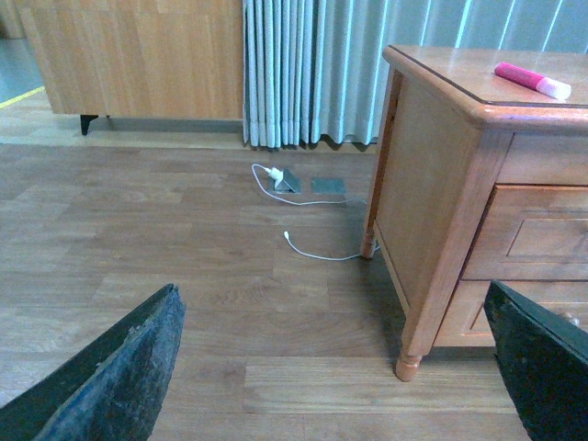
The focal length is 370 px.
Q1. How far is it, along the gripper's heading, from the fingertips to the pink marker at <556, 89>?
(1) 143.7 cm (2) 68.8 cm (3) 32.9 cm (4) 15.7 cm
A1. 3

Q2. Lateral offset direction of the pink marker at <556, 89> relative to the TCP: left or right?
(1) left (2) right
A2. 2

